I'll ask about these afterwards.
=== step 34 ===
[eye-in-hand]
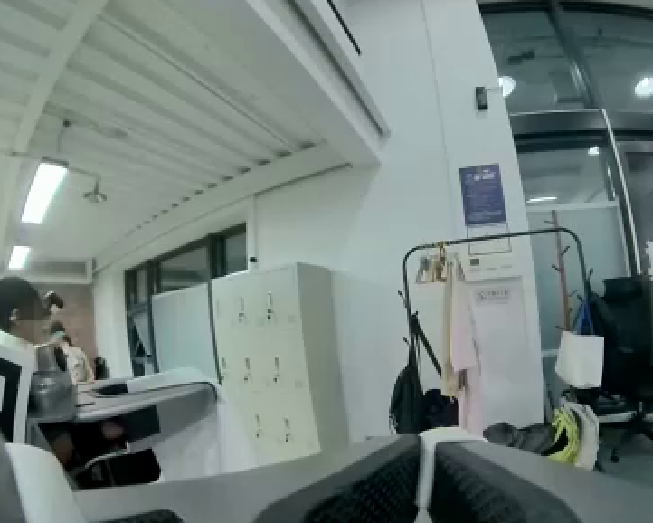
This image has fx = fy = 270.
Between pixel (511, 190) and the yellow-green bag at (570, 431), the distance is 163cm.
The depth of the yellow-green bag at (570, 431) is 85cm.
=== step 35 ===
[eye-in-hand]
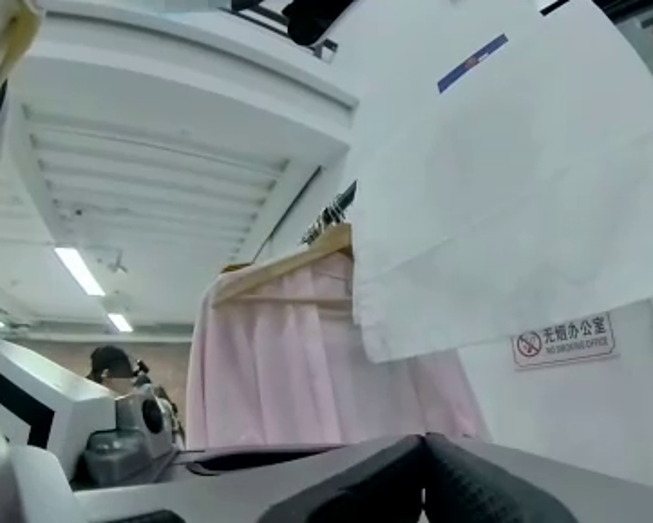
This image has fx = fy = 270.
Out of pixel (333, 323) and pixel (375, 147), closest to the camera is pixel (333, 323).
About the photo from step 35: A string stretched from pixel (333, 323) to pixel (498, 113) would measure 37cm.
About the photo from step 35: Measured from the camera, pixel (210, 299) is 39cm away.
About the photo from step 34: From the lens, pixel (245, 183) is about 284cm away.
